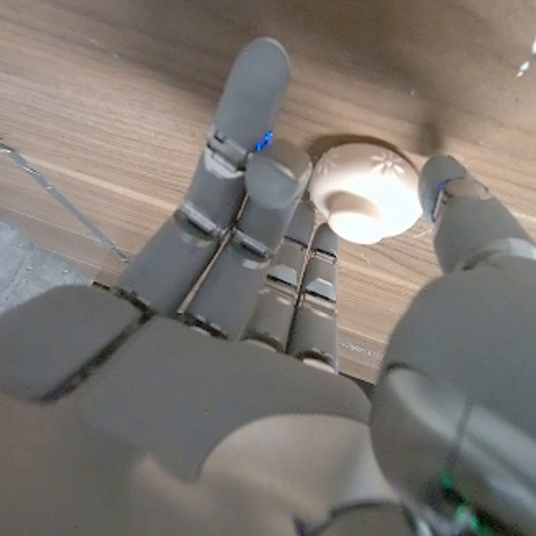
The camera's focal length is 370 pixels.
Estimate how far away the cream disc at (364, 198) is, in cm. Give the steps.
True span ≈ 4.1 cm
Edge pixels: (359, 141), (369, 243)
Apparent span = √((369 − 359)² + (243 − 141)²) = 102 px
Distance from the camera = focal length × true span / apparent span = 370 × 4.1 / 102 = 14.9 cm
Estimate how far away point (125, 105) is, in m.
0.19
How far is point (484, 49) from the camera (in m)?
0.10
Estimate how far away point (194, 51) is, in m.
0.14
